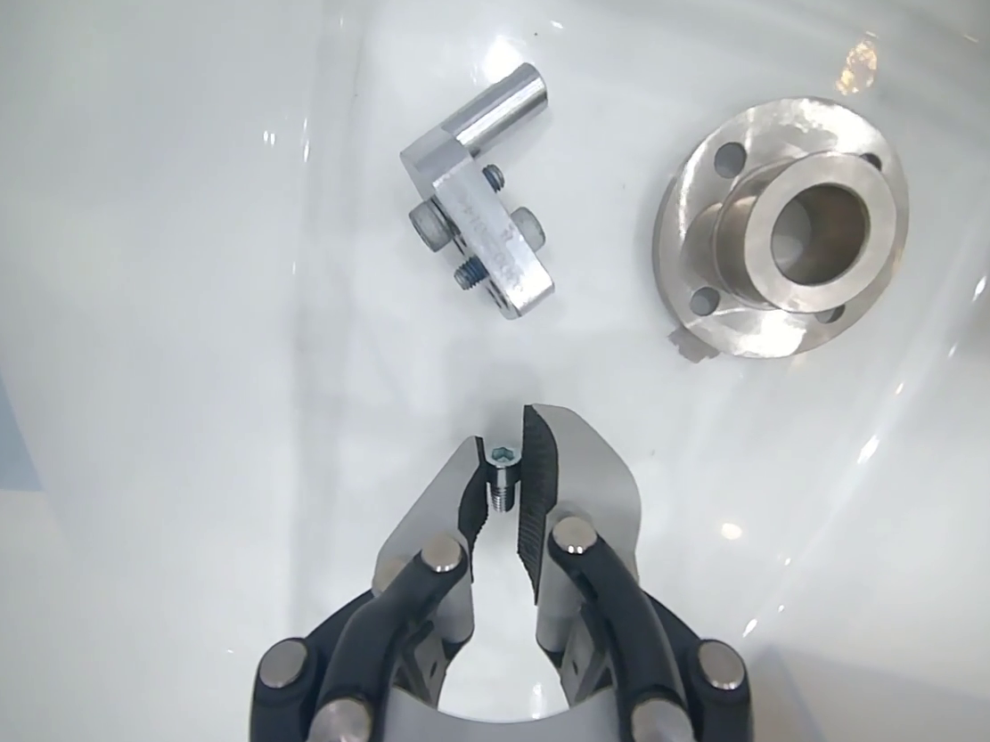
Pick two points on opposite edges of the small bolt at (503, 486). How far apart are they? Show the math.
Physical size ≈ 1.8 cm
Endpoints: (503, 446), (503, 511)
Size in the image = 511 − 446 = 65 px
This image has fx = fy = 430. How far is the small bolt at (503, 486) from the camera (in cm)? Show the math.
Depth = focal length × physical size ÷ size in the image = 430 × 1.8 ÷ 65 = 11.9 cm
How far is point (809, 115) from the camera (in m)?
0.11
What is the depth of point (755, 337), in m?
0.14
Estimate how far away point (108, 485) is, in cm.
16.0
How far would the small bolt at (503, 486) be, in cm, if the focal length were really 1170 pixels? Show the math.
Depth = focal length × physical size ÷ size in the image = 1170 × 1.8 ÷ 65 = 32.4 cm
